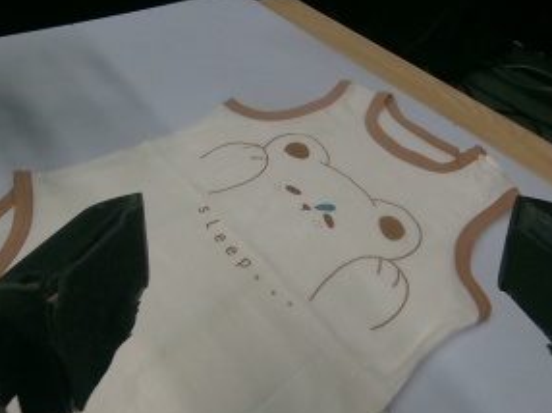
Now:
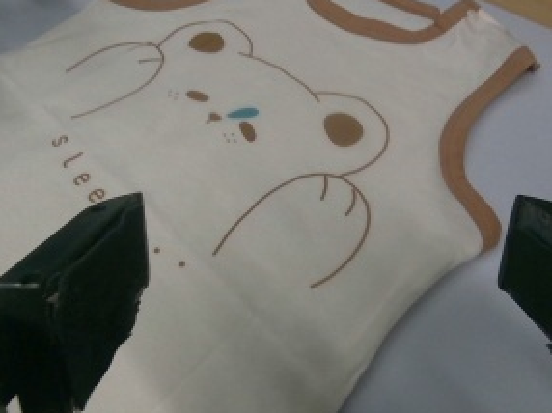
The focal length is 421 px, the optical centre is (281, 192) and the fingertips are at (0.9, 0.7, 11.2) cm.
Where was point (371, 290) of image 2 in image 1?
[408, 336]
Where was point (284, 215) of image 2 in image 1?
[353, 280]
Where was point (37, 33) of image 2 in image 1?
[180, 126]
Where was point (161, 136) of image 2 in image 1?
[270, 215]
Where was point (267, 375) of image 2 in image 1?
[346, 379]
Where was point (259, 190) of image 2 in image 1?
[337, 262]
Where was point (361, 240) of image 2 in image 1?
[403, 303]
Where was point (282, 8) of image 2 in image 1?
[349, 132]
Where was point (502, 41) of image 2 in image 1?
[500, 181]
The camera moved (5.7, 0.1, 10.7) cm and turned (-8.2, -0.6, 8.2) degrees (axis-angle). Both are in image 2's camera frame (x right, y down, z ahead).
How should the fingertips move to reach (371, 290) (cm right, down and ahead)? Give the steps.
Same point in image 1: (408, 336)
Lens distortion: small
Without the rotation = (408, 336) rotated by (8.2, 0.6, -8.2) degrees = (423, 253)
Shift in x = 423 - 371 = 52 px
Pixels from centre = 423 - 281 = 142 px
Depth = (focal length * move right - pixels from centre * move ahead) / shift = (421 * 5.7 - 142 * 10.7) / 52 = (2399.7 - 1519.4) / 52 = 880.3 / 52 = 16.9 cm
Right of the camera = (x - centre x) * depth / focal length = (371 - 281) * 16.9 / 421 = 3.6 cm
Down from the camera = (y - centre y) * depth / focal length = (290 - 192) * 16.9 / 421 = 3.9 cm
From the fingertips = (right, down, depth) - fingertips = (3.6, 3.9, 16.9) - (0.9, 0.7, 11.2) = (2.7, 3.2, 5.7) cm
Between the fingers? no
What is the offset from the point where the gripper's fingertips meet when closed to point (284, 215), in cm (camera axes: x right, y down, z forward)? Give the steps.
Same point in image 1: (353, 280)
Lens distortion: small
Without the rotation = (353, 280) rotated by (8.2, 0.6, -8.2) degrees = (364, 208)
Shift in x = 364 - 284 = 80 px
Pixels from centre = 364 - 281 = 83 px
Depth = (focal length * move right - pixels from centre * move ahead) / shift = (421 * 5.7 - 83 * 10.7) / 80 = (2399.7 - 888.1) / 80 = 1511.6 / 80 = 18.9 cm
Right of the camera = (x - centre x) * depth / focal length = (284 - 281) * 18.9 / 421 = 0.1 cm
Down from the camera = (y - centre y) * depth / focal length = (215 - 192) * 18.9 / 421 = 1.0 cm
From the fingertips = (right, down, depth) - fingertips = (0.1, 1.0, 18.9) - (0.9, 0.7, 11.2) = (-0.8, 0.3, 7.7) cm
Between the fingers? no
